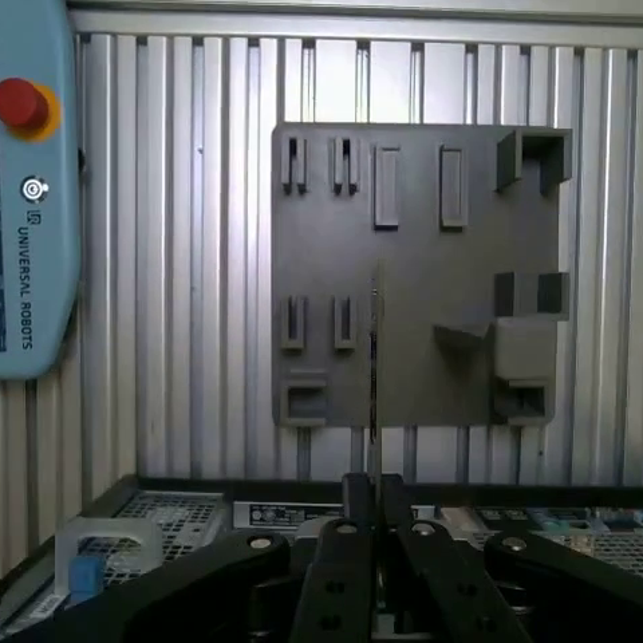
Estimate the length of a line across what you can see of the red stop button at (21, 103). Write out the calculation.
Physical span ≈ 2.9 cm
Opposite edges: (3, 122), (36, 89)
Apparent span = √((36 - 3)² + (122 - 89)²) = 47 px
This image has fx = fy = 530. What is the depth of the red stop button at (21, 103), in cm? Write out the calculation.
Depth = focal length × physical span / apparent span = 530 × 2.9 / 47 = 32.7 cm
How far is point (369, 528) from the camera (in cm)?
11.2
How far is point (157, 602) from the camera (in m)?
0.081
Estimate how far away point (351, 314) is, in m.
0.371
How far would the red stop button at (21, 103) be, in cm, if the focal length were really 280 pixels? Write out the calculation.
Depth = focal length × physical span / apparent span = 280 × 2.9 / 47 = 17.3 cm
